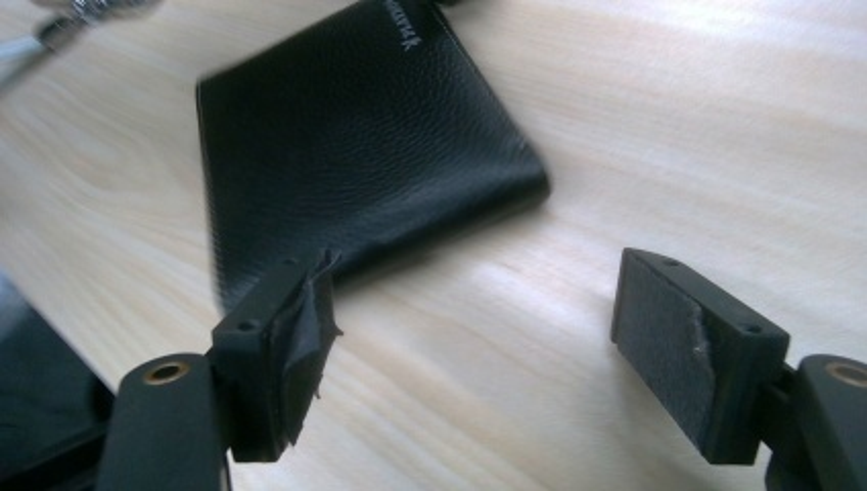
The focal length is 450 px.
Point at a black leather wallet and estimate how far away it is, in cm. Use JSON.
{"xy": [371, 158], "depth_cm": 13.9}
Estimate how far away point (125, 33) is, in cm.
23.2
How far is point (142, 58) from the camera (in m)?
0.22
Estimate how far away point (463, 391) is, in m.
0.12
